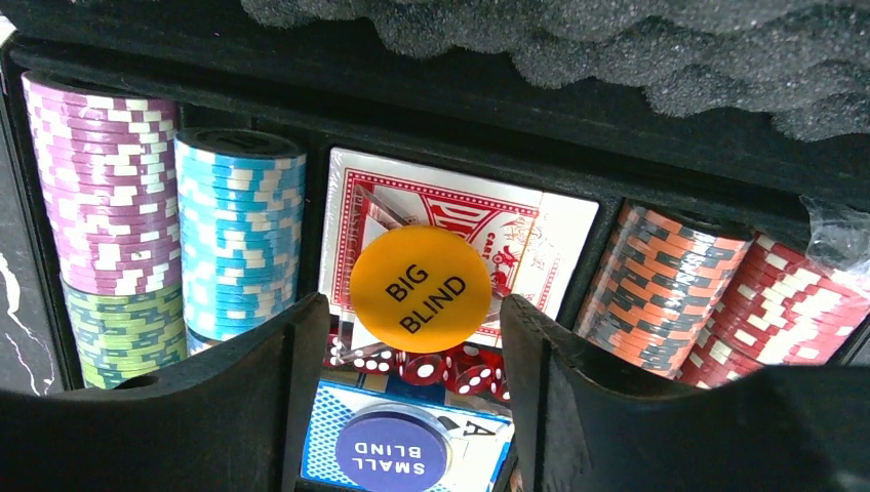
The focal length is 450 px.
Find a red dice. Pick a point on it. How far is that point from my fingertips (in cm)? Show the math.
Where the fingertips would meet: at (412, 303), depth ~ 14.9 cm
Red dice: at (421, 366), depth ~ 17.7 cm
Ahead = object depth - fingertip depth = 17.7 - 14.9 = 2.8 cm
Right of the fingertips ~ 0.2 cm
Down from the fingertips ~ 2.9 cm
Total distance = sqrt(ahead**2 + right**2 + down**2) = sqrt(2.8**2 + 0.2**2 + 2.9**2) = 4.0 cm
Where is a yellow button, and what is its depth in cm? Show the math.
Location: (421, 291)
Edges: (350, 289), (490, 289)
Apparent size = 490 - 350 = 140 px
Actual size ~ 4.8 cm
Distance = focal length * actual size / apparent size = 450 * 4.8 / 140 = 15.4 cm
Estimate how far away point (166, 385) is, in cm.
7.1
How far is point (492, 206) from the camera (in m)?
0.149
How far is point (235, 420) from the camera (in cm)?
8.0
